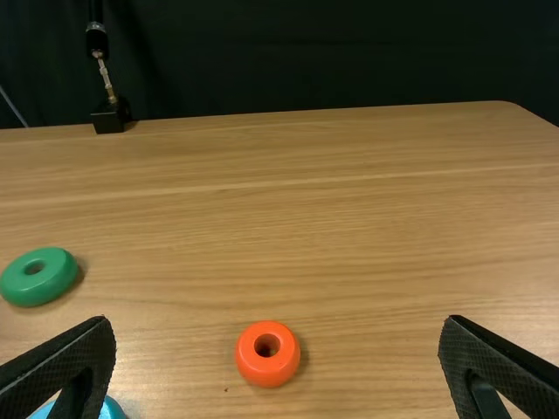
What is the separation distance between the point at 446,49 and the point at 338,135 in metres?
0.303

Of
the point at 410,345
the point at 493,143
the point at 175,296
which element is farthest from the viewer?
the point at 493,143

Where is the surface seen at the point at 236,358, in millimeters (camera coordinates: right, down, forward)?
(-25, 97, 221)

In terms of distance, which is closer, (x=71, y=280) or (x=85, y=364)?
(x=85, y=364)

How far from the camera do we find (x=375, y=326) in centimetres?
25.4

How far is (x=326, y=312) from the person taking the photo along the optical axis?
266 millimetres

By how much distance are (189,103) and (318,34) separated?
28.2cm

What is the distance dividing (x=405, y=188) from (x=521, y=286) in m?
0.158

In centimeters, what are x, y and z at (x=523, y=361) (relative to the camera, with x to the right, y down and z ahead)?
(4.8, 2.9, 6.5)

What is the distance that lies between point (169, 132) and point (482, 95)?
1.968 feet

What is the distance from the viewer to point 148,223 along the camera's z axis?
1.196ft

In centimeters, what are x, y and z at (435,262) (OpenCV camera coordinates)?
(14.5, 4.6, 30.3)

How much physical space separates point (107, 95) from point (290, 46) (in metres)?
0.339

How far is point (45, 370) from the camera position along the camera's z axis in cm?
6.9

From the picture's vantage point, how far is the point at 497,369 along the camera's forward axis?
7.0cm

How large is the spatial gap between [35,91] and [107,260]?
528 millimetres

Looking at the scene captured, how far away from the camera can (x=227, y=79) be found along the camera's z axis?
65.8cm

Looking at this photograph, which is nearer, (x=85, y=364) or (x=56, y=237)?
(x=85, y=364)

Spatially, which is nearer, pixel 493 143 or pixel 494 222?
pixel 494 222

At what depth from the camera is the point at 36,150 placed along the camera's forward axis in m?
0.517

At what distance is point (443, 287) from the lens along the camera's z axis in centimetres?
28.0

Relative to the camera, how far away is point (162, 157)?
0.480 meters

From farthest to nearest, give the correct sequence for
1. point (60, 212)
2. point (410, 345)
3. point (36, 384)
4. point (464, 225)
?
point (60, 212) → point (464, 225) → point (410, 345) → point (36, 384)
